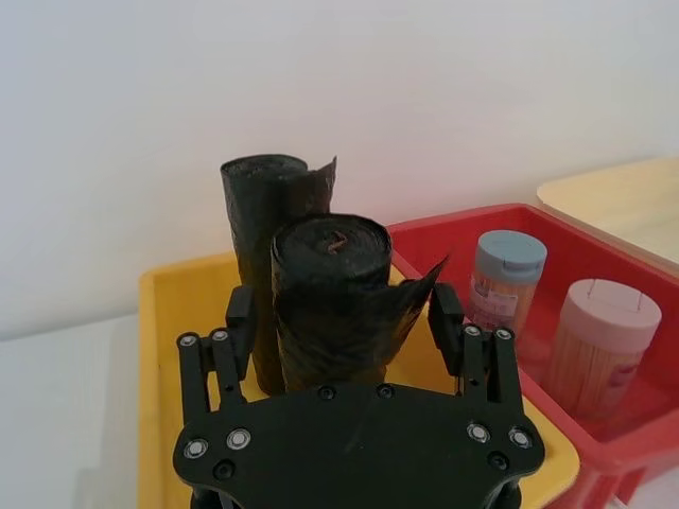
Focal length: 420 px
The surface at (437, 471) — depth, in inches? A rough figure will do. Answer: 4
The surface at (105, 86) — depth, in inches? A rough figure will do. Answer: 12
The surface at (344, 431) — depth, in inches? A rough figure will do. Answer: 4
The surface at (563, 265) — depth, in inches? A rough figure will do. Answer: 15
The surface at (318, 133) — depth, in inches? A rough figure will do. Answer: 15
